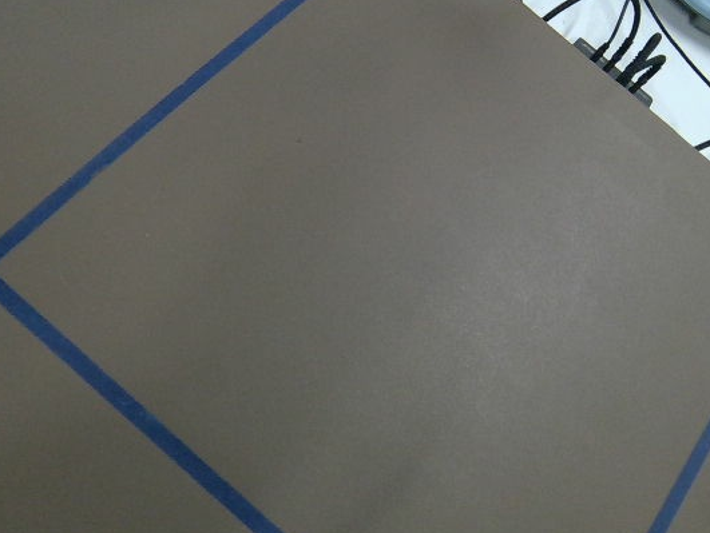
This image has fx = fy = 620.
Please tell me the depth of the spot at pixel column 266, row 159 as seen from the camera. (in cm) 38.8
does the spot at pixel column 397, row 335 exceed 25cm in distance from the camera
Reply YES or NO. YES
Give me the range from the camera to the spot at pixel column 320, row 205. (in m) 0.386
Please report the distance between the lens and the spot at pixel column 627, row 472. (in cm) 37.8
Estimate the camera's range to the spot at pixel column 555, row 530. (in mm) 357
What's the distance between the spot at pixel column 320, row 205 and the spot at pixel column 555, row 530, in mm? 238
